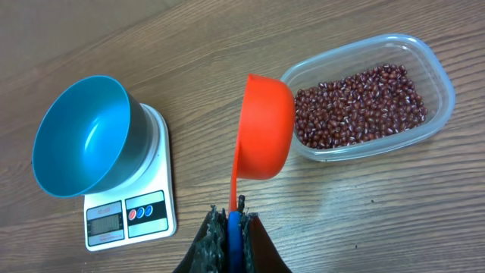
If a hand at the photo's centre reaches for the scale at pixel [130, 211], does it go right or left? left
If I poke the blue bowl at pixel [89, 152] on its right side, will it slide toward the centre of the photo? no
